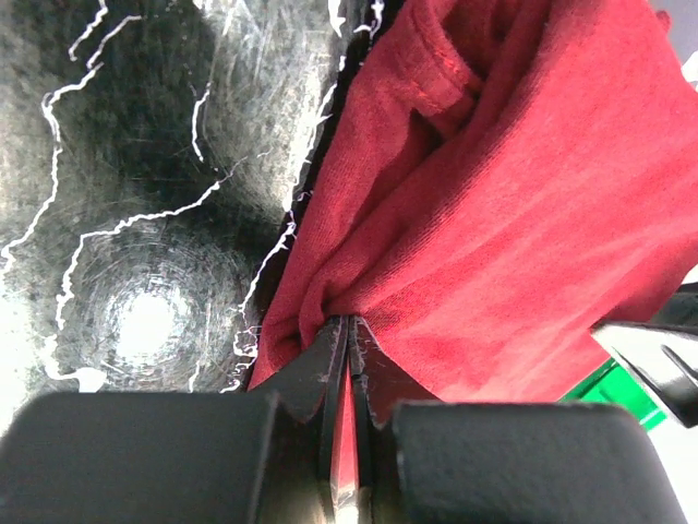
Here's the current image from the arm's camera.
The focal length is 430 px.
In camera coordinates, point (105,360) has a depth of 12 cm.
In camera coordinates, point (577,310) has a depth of 21 cm.
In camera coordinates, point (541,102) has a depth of 11 cm.
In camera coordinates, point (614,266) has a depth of 20 cm.
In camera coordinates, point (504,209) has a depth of 12 cm.
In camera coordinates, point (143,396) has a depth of 3 cm.
